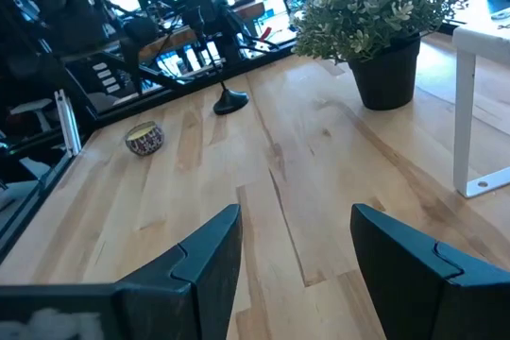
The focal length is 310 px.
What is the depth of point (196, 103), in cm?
64.3
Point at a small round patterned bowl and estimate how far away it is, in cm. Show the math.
Pixel: (144, 138)
Endpoints: (129, 149), (160, 128)
Size in pixels = sqrt((160 - 129)**2 + (149 - 128)**2) = 37 px
Actual size ~ 6.0 cm
Depth = focal length * actual size / size in pixels = 310 * 6.0 / 37 = 50.3 cm
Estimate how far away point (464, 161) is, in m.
0.233
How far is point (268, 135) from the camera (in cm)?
43.9
